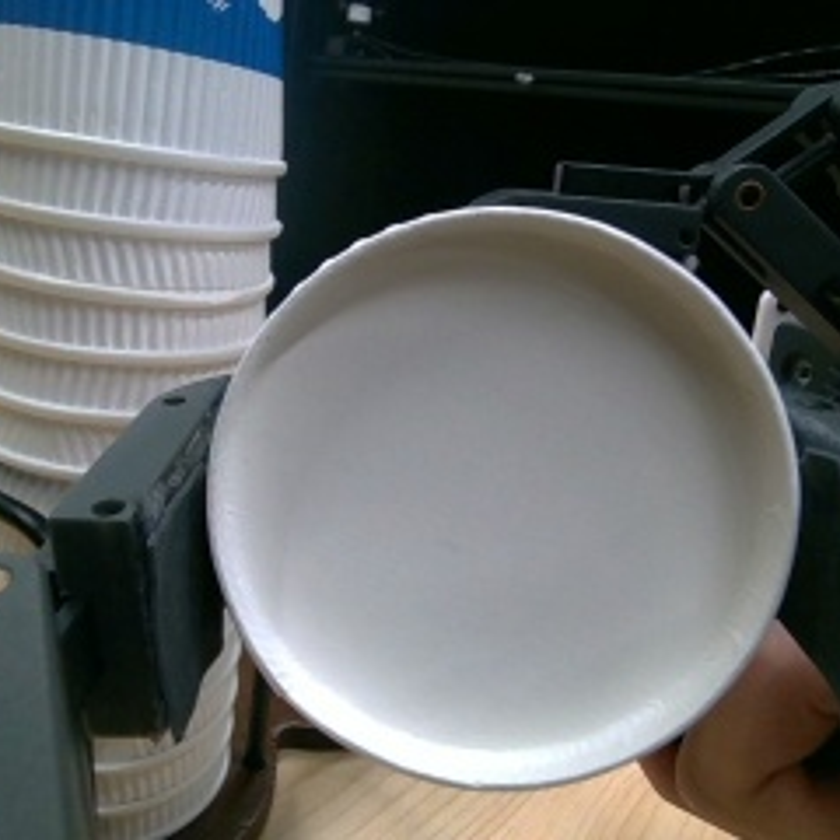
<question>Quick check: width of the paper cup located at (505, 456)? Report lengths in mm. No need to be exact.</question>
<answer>63 millimeters</answer>
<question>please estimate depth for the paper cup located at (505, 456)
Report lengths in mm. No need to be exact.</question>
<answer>89 millimeters</answer>
